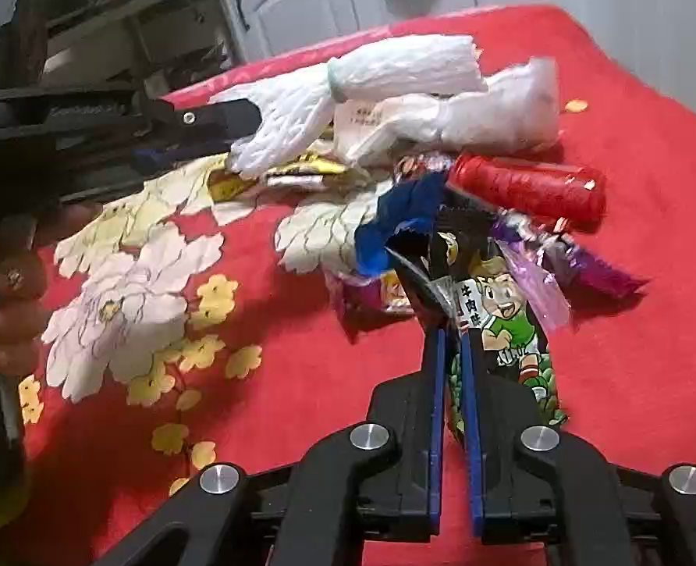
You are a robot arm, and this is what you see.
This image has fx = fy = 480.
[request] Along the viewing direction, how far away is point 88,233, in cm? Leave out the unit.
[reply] 41.6
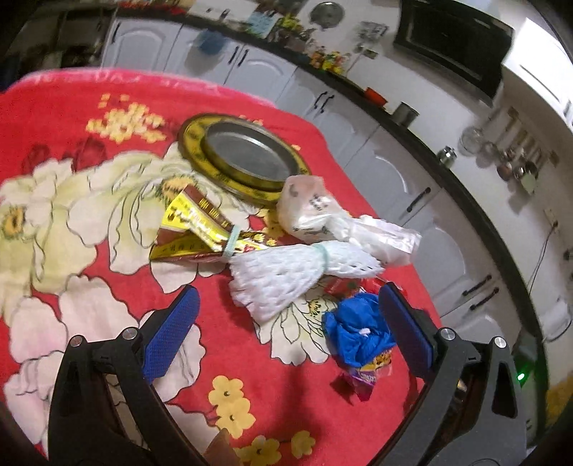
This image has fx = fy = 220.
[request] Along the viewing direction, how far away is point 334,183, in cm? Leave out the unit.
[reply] 36.4
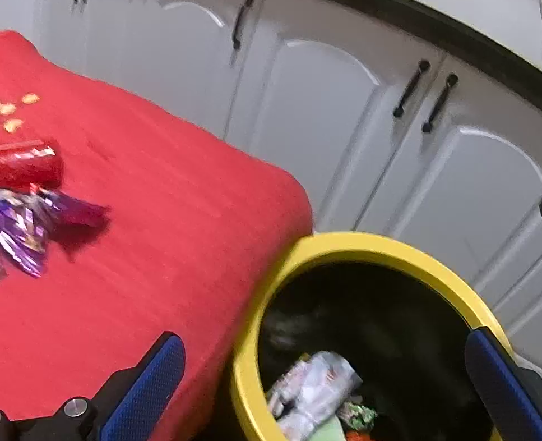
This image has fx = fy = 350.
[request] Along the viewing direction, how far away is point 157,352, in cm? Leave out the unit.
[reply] 9.7
